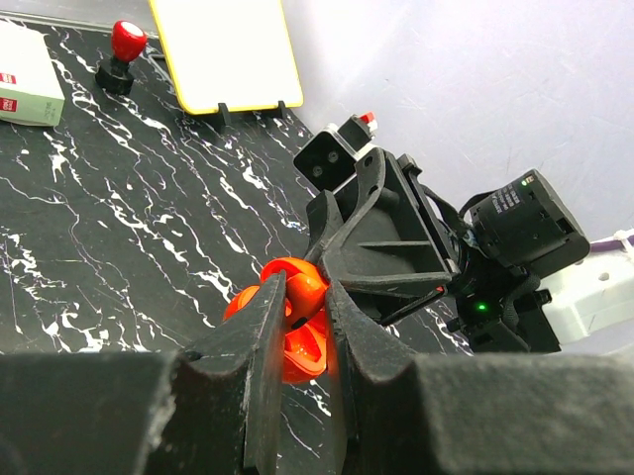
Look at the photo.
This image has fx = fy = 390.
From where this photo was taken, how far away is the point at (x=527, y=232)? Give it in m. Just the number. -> 0.26
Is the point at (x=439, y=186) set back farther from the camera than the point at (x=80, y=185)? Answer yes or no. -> yes
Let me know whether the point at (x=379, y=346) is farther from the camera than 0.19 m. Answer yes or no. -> no
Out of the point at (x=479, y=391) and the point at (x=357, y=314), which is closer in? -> point at (x=479, y=391)
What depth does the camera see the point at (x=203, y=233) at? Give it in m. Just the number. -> 0.41
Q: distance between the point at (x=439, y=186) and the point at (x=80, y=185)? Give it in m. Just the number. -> 0.55
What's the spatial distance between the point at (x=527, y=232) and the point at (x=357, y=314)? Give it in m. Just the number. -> 0.20
